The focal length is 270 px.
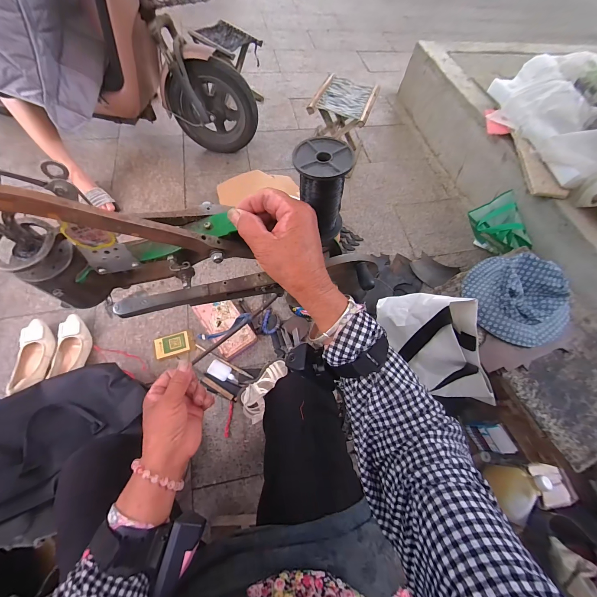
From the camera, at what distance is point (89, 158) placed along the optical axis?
3.568 feet

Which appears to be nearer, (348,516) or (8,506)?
(348,516)

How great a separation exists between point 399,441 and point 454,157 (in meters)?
1.253

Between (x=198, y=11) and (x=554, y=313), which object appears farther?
(x=198, y=11)

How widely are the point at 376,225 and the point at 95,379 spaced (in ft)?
3.354

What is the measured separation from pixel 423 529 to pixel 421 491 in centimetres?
2.6

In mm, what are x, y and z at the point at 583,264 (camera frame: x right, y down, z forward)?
(725, -85, 679)

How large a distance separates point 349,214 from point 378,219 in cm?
11.6

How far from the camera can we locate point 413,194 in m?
1.124

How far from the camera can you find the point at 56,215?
0.211 metres

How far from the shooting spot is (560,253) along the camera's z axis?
750 mm

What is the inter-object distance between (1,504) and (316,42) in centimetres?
228.3

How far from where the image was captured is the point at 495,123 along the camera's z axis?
92.8 cm

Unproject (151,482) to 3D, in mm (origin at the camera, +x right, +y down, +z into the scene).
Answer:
(-154, 193, 280)

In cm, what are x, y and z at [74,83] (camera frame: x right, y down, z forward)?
(-70.8, -68.0, 84.4)

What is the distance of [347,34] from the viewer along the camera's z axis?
162.3 cm

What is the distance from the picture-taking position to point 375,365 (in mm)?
271

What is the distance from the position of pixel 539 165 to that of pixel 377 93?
0.636 metres

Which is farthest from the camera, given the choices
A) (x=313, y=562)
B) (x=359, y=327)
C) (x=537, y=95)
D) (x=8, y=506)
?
(x=537, y=95)

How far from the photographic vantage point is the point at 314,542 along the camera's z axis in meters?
0.340

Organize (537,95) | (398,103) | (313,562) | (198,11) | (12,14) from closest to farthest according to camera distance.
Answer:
(313,562) → (12,14) → (537,95) → (398,103) → (198,11)

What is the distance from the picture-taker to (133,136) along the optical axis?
46.47 inches
